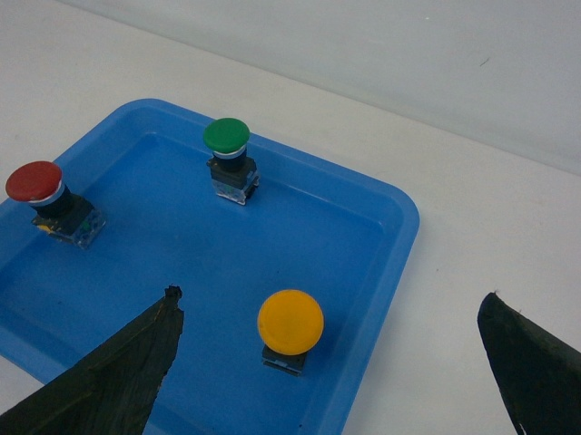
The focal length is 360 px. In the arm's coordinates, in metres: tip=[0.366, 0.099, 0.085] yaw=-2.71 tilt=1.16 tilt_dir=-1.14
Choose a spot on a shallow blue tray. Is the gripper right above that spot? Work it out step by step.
Shallow blue tray: at (399, 227)
Going straight down, the gripper lands at: (306, 410)
Offset right in the image ≈ 0.075 m
Offset up in the image ≈ 0.133 m
Image right, in the arm's axes = (cos(yaw), sin(yaw)) = (cos(-2.71), sin(-2.71)) = (-0.908, -0.418)
Image up, in the arm's axes = (-sin(yaw), cos(yaw)) = (0.418, -0.908)
Move = offset right × image right + offset up × image up = 0.075 × (-0.908, -0.418) + 0.133 × (0.418, -0.908) = (-0.013, -0.152) m
Target = tip + move = (0.366, 0.099) + (-0.013, -0.152) = (0.353, -0.053) m
Length of the move = √((-0.013)² + (-0.152)²) = 0.153 m
Lined up (within 0.02 m)? 0.153 ≥ 0.02, so no
